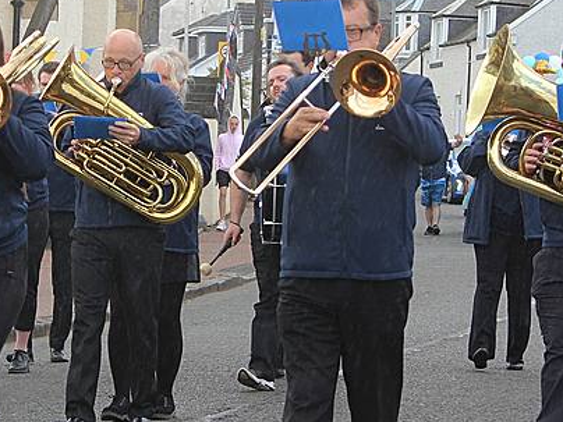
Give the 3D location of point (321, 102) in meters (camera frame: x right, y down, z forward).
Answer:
(0.14, -0.39, 6.99)

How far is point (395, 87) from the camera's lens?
6.63m

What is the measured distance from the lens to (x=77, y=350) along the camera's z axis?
9791mm

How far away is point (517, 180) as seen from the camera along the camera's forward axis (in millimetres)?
9212

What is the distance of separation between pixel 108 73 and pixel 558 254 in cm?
256

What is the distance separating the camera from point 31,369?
13327 millimetres

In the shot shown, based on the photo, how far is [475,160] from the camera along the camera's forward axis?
12.6 meters

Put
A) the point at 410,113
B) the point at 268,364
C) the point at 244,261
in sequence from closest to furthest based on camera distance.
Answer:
the point at 410,113
the point at 268,364
the point at 244,261

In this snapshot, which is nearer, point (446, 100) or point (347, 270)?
point (347, 270)

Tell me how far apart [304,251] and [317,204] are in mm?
174

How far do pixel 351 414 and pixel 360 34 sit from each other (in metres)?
1.37

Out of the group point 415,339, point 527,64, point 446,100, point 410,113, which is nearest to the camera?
point 410,113

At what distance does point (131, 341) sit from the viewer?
10120 mm

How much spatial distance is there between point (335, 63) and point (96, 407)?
496 centimetres

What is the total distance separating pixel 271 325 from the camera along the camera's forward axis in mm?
12405

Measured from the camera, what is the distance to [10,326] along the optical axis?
708 cm

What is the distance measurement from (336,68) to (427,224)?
96.8ft

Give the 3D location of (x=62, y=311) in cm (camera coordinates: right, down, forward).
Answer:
(-157, 72, 1377)

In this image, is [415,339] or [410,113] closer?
[410,113]

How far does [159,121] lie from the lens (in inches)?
397

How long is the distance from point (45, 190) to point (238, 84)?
3294cm

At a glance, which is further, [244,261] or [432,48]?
[432,48]

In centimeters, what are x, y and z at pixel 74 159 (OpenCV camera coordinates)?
(-107, -27, 998)
